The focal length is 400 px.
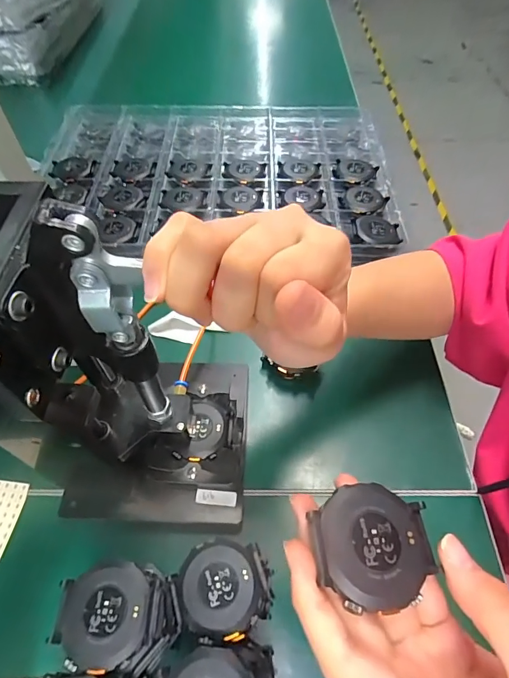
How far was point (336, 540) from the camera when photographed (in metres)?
0.166

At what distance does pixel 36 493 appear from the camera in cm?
31.8

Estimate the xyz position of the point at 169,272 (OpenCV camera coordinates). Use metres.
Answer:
(-0.033, -0.026, 0.156)

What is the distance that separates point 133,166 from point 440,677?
0.548 m

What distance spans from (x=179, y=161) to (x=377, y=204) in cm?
25.9

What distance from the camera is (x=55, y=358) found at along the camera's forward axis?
0.626ft

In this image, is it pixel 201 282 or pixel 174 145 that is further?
pixel 174 145

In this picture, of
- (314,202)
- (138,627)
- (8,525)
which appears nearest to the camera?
(138,627)

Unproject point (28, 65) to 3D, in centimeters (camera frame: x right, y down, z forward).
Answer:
(-39.0, -47.3, 69.1)

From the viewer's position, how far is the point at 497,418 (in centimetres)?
32.9

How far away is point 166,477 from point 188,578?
8.1 cm

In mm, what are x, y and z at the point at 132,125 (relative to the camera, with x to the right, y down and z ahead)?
(-180, -314, 586)

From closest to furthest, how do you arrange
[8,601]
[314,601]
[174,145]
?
[314,601] < [8,601] < [174,145]

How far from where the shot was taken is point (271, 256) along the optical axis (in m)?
0.155

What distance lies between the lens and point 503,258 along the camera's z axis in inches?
11.70

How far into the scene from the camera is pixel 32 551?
293 mm

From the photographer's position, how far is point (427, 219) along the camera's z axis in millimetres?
1637

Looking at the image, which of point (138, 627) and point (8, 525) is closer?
point (138, 627)

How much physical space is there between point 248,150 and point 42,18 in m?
0.528

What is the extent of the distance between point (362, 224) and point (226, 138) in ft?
0.841

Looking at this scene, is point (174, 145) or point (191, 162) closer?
point (191, 162)

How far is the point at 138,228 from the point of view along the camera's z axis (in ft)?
1.455

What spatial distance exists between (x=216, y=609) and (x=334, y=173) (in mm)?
469
